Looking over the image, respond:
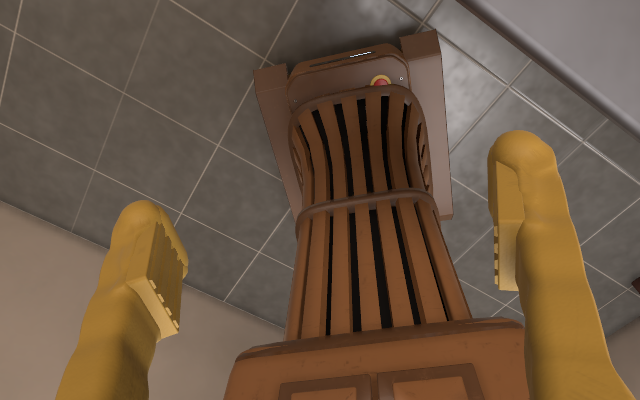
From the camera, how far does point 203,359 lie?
54.72 inches

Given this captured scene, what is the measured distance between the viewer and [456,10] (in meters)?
1.042

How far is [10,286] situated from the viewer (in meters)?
1.220

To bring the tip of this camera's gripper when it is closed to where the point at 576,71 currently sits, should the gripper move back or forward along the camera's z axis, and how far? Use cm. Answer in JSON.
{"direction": "forward", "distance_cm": 20.2}

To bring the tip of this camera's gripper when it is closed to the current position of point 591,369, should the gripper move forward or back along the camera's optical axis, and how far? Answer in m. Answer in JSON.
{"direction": "back", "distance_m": 0.075}

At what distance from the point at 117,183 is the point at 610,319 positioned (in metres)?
1.860

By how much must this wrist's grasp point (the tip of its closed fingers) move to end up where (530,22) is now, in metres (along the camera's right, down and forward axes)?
(0.161, -0.138, 0.184)

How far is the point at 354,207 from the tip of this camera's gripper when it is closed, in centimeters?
59.4

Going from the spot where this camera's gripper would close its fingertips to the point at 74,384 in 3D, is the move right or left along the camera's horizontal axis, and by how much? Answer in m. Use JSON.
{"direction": "left", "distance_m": 0.049}

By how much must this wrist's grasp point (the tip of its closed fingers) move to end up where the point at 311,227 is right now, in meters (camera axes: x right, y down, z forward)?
(-0.016, 0.047, 0.588)

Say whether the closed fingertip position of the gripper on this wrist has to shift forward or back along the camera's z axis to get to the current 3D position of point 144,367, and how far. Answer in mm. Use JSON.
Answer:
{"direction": "back", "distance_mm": 37}

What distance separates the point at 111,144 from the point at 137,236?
1.309 meters

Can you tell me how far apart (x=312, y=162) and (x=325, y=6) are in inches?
16.55

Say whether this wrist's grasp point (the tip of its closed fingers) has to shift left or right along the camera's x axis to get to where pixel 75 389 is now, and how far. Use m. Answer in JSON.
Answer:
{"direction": "left", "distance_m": 0.049}

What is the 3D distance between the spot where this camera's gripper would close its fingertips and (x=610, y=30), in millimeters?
318

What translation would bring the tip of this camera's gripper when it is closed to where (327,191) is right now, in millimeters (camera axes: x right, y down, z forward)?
(13, -17, 654)

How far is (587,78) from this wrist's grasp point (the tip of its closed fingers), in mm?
315

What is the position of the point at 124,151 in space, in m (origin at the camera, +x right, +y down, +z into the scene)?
(-0.608, -0.151, 1.288)

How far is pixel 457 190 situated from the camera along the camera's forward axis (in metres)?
1.314

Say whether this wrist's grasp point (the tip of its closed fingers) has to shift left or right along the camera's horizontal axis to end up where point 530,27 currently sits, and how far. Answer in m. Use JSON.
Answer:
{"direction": "right", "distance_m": 0.162}
